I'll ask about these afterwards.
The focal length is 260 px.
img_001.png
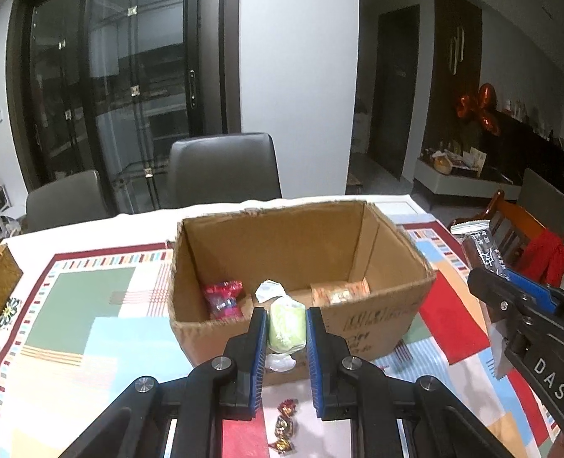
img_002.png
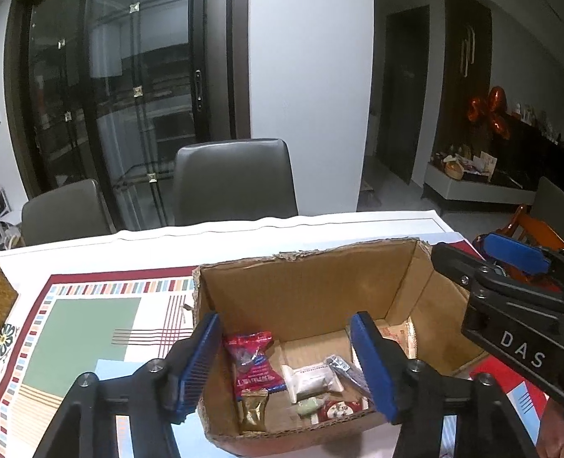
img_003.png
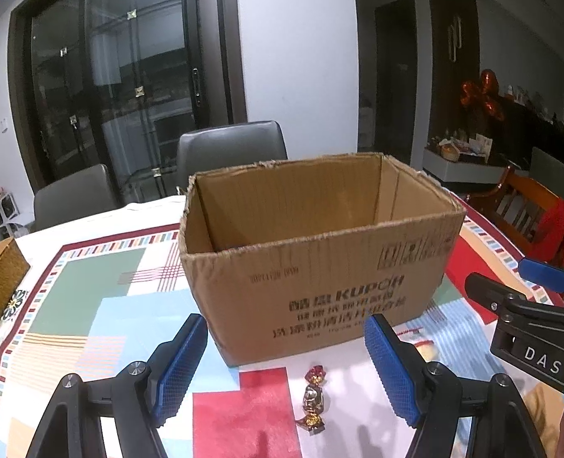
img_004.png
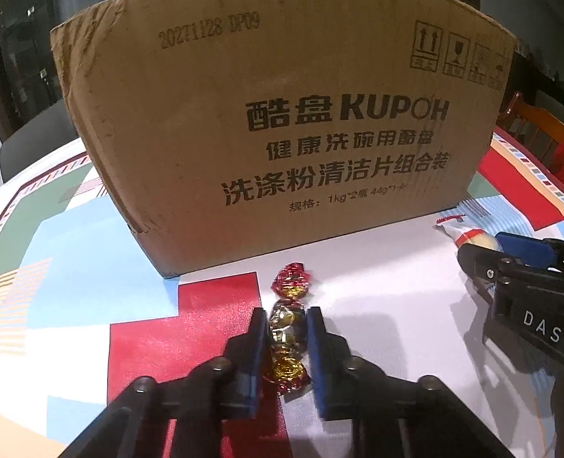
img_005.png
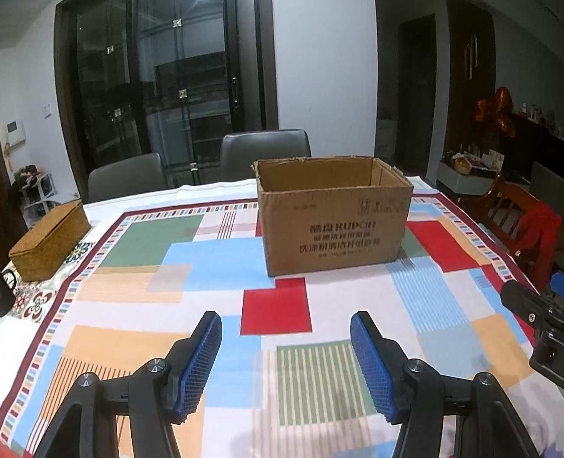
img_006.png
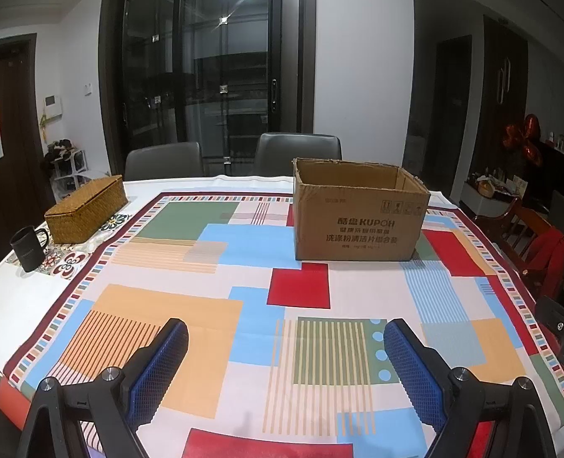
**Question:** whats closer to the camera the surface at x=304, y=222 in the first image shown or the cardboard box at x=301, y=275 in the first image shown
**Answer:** the surface at x=304, y=222 in the first image shown

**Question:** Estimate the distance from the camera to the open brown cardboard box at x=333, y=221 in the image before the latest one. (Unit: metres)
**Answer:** approximately 0.359 meters

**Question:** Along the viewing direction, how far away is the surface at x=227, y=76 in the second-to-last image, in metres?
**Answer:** approximately 1.319 meters

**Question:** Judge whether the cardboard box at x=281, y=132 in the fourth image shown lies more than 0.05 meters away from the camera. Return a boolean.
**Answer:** true

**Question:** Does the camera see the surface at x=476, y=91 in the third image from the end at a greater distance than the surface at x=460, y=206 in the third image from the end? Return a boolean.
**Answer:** false

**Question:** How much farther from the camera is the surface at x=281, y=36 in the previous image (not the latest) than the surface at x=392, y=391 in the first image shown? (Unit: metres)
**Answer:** 1.056 meters

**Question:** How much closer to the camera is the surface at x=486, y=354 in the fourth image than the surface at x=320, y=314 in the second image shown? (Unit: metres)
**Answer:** 0.185 meters

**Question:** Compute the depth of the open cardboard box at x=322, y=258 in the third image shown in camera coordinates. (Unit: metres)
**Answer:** approximately 0.165 meters

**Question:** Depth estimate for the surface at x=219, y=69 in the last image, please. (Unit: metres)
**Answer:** approximately 1.403 meters

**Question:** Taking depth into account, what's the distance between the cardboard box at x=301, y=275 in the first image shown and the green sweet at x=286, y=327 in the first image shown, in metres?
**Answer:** approximately 0.250 meters

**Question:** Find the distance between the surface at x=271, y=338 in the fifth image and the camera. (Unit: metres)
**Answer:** approximately 0.306 meters

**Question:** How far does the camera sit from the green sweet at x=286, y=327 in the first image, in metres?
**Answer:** approximately 0.108 meters

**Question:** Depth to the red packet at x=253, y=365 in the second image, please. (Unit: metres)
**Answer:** approximately 0.241 meters

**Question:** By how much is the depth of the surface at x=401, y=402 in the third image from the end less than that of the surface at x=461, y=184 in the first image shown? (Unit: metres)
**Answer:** 1.871 meters

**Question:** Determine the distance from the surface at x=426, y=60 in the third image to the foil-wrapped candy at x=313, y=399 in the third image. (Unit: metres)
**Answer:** approximately 2.741 meters

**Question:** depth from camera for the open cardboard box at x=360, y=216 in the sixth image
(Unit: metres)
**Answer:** approximately 0.406 meters

